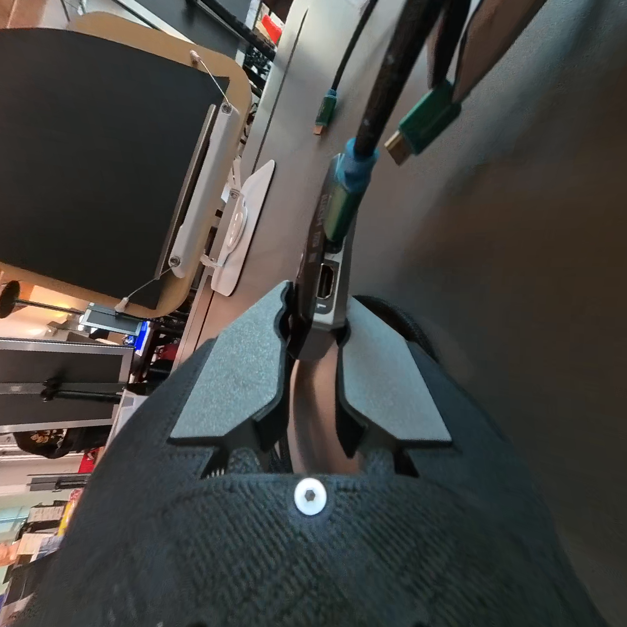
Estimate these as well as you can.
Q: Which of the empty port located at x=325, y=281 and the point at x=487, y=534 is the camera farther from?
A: the empty port located at x=325, y=281
